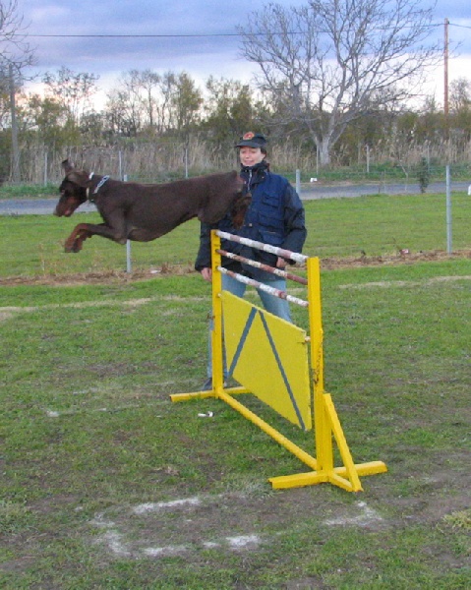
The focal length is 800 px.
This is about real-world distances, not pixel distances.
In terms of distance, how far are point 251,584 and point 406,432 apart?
91.9 inches

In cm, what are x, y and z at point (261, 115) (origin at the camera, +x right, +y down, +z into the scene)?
(134, -939, 4181)

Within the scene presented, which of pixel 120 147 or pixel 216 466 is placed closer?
pixel 216 466

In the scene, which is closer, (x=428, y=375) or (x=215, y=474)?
(x=215, y=474)

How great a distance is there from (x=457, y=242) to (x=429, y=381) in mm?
9967

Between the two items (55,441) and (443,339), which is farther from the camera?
(443,339)

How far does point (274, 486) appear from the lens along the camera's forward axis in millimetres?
4645

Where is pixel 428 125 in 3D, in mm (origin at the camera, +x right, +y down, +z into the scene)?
(9933, -8742, 41188)

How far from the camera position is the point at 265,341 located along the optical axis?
210 inches

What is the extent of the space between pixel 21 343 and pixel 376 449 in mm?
4567

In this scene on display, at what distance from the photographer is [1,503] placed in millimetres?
4500

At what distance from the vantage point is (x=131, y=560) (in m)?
3.80

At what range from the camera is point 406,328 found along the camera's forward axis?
866 centimetres

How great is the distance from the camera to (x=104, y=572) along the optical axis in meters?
3.70

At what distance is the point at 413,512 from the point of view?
168 inches

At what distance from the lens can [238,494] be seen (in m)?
4.59

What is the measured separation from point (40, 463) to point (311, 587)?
229cm

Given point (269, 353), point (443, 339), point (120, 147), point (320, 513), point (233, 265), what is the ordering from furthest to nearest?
1. point (120, 147)
2. point (443, 339)
3. point (233, 265)
4. point (269, 353)
5. point (320, 513)

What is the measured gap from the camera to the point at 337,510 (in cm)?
434

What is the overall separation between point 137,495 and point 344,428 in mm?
1735

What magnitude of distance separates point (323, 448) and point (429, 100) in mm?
39253

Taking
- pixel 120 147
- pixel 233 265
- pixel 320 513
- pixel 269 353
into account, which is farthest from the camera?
pixel 120 147

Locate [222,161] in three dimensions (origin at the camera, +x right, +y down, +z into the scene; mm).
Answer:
(-457, -4762, 28562)
